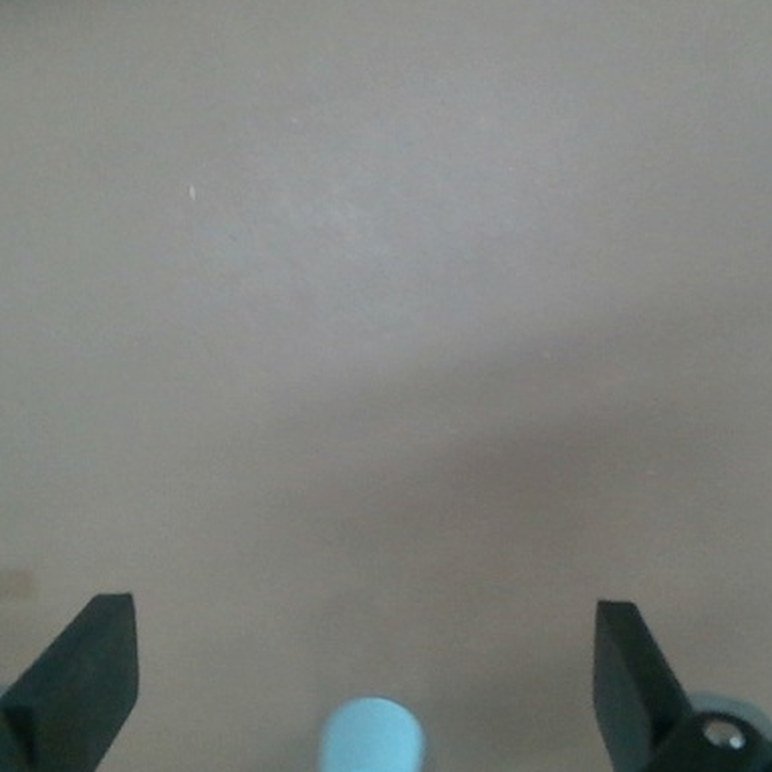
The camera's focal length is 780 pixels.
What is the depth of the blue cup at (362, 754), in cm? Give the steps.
True span ≈ 7.8 cm
Edge pixels: (319, 754), (424, 754)
Span in pixels = 424 - 319 = 105 px
Depth = focal length · true span / span in pixels = 780 · 7.8 / 105 = 57.9 cm
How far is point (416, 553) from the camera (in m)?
0.593
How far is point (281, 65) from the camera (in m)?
0.568
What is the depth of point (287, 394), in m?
0.584
